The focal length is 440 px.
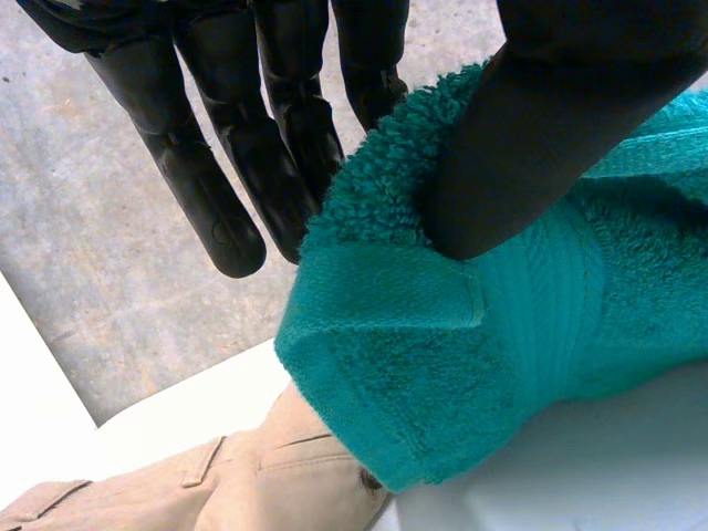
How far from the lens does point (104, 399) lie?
639mm

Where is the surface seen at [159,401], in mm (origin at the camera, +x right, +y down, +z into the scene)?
(-281, 190, 623)

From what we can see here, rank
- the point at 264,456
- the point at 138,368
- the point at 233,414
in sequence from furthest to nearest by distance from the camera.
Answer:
the point at 138,368 > the point at 233,414 > the point at 264,456

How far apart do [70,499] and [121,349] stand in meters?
0.365

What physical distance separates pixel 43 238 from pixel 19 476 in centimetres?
31.1

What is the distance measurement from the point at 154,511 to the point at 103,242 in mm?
486

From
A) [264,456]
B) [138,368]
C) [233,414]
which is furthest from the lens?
[138,368]

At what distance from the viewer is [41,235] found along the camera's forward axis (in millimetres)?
588

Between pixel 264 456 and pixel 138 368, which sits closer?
pixel 264 456

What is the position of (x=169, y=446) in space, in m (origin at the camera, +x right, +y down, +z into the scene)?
(-0.211, 0.202, 0.491)

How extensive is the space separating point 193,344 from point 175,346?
2.6 centimetres

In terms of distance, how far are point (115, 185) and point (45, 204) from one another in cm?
9.3

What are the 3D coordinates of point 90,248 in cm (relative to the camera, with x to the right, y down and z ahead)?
(-37.1, -2.9, 60.3)

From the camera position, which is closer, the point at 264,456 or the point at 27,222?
the point at 264,456

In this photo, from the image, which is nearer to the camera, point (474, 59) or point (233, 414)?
point (233, 414)

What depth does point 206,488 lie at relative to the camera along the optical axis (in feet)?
0.797

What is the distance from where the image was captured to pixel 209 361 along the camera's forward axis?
2.171ft

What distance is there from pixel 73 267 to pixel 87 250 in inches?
1.21

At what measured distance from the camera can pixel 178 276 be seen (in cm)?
63.5

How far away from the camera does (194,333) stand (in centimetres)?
65.2

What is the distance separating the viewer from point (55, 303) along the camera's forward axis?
0.605m

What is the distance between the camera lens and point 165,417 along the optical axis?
566 mm

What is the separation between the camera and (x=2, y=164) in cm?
56.5
